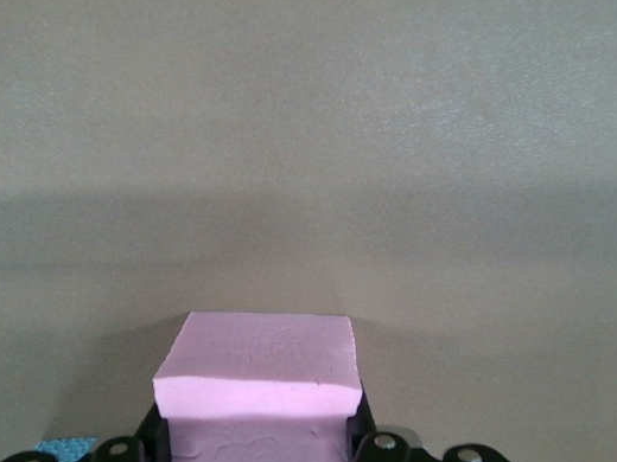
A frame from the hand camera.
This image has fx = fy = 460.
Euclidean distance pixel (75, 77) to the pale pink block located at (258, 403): 13 cm
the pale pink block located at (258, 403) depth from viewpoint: 12 cm
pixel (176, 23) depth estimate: 16 cm
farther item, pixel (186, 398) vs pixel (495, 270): pixel (495, 270)
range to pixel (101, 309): 17 cm
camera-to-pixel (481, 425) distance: 19 cm
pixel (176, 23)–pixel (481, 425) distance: 20 cm
